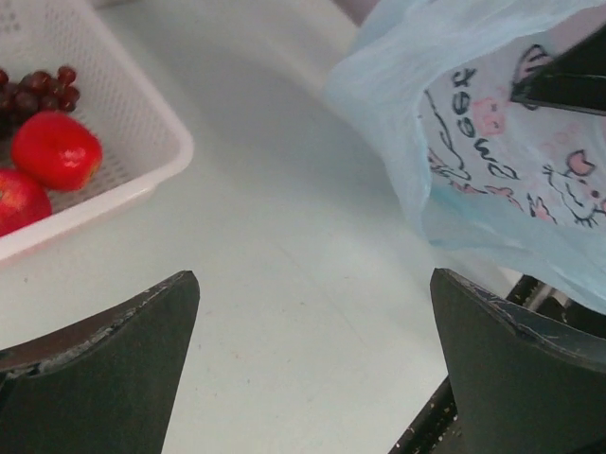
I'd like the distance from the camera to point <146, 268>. 45.2 cm.
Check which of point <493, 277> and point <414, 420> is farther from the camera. Point <493, 277>.
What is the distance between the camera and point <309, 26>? 73.2 cm.
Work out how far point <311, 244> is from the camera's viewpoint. 52.9 cm.
